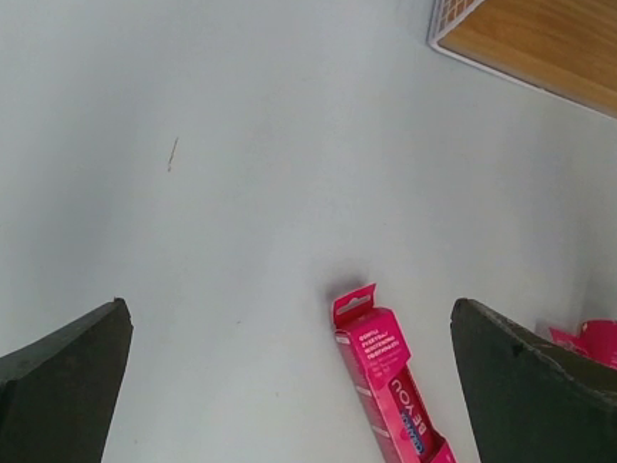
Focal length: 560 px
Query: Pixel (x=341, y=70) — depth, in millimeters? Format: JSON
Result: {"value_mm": 429}
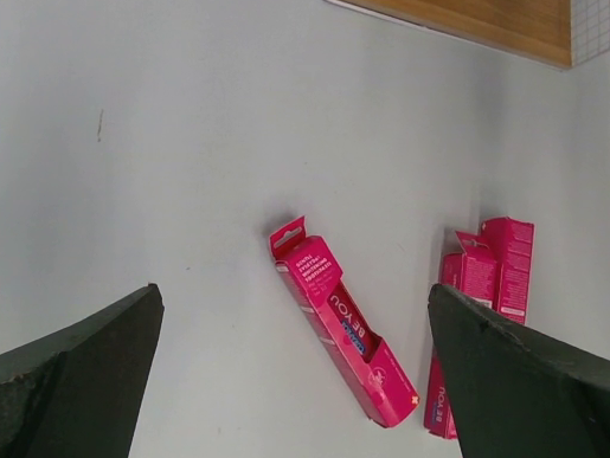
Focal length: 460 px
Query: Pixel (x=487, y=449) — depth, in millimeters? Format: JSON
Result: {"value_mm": 104}
